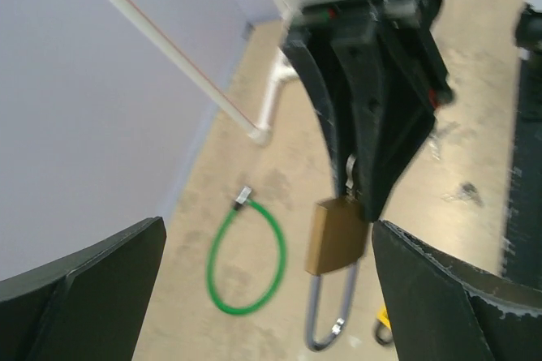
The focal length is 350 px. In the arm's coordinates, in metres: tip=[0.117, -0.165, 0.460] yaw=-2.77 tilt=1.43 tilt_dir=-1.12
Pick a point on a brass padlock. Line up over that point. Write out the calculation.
Brass padlock: pixel (341, 226)
Spot straight below the gripper: (437, 338)
Error right in the image ~ 0.006 m (measured parallel to the ground, though from here the point appears left of the landing spot)
Error up in the image ~ 0.027 m
Image right, in the arm's axes = (cos(yaw), sin(yaw)) = (cos(-2.77), sin(-2.77)) = (-0.932, -0.363)
Image up, in the arm's axes = (-sin(yaw), cos(yaw)) = (0.363, -0.932)
Move = error right * image right + error up * image up = 0.006 * (-0.932, -0.363) + 0.027 * (0.363, -0.932) = (0.004, -0.027) m
Target = tip + move = (0.117, -0.165) + (0.004, -0.027) = (0.121, -0.192) m
Distance to move = sqrt(0.004**2 + (-0.027)**2) = 0.027 m
Already lined up (within 0.02 m)? 0.027 >= 0.02, so no
